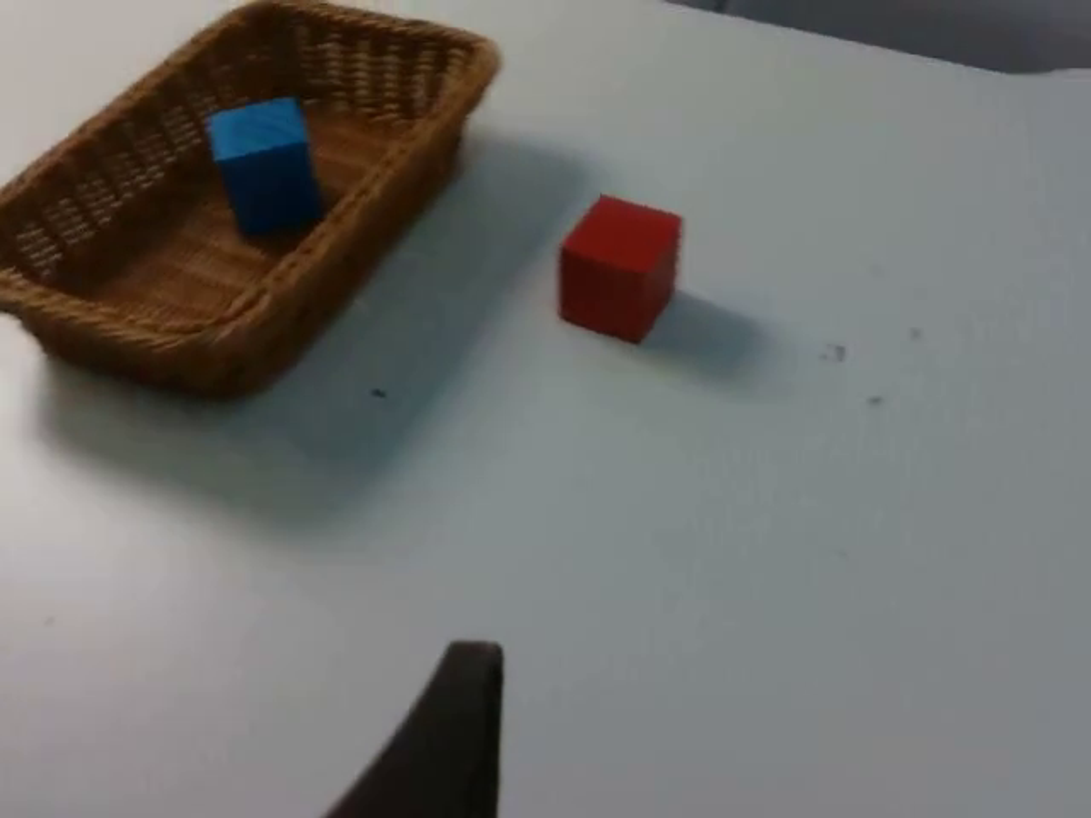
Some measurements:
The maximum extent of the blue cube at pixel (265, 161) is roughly 0.073 m.
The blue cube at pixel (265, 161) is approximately 0.049 m in width.
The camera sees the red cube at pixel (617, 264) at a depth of 0.520 m.
